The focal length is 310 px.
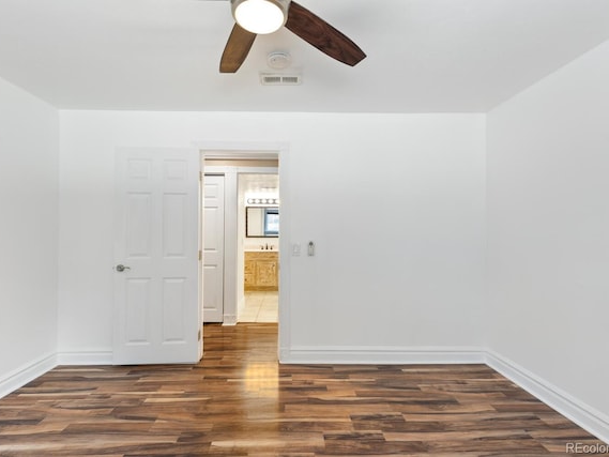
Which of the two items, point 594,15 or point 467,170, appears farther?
point 467,170

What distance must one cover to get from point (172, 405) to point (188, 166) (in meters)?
2.07

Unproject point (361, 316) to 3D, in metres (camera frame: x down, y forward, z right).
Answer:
(0.87, 3.08, 0.56)

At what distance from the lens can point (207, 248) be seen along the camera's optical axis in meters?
4.40

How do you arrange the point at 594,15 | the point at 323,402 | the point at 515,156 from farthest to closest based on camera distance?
the point at 515,156, the point at 323,402, the point at 594,15

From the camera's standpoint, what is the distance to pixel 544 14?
5.63 ft

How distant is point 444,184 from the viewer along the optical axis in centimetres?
312

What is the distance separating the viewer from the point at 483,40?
1.94 metres

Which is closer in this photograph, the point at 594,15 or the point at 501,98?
the point at 594,15

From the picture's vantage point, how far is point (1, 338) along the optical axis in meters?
2.31

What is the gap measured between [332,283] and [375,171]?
119cm

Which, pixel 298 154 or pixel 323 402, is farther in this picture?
pixel 298 154

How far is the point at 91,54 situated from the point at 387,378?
3.40 metres

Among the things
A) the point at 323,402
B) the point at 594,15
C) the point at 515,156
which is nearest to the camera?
the point at 594,15

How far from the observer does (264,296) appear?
6159mm

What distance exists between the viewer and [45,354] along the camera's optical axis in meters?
2.75

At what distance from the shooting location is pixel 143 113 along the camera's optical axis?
2963 millimetres

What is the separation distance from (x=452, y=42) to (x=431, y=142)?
127cm

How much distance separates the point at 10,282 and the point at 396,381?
3.33 metres

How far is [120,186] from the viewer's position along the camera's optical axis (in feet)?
9.50

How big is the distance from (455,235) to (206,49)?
2.73 m

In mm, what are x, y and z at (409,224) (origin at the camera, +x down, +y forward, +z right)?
(-44, 3105, 1039)

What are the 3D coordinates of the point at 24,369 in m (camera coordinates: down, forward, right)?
(1.20, 2.50, -2.38)
